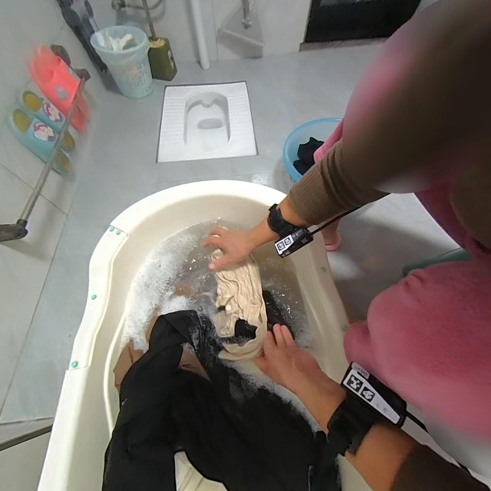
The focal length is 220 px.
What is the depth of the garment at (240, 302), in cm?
50.2
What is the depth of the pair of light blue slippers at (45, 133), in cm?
69.4
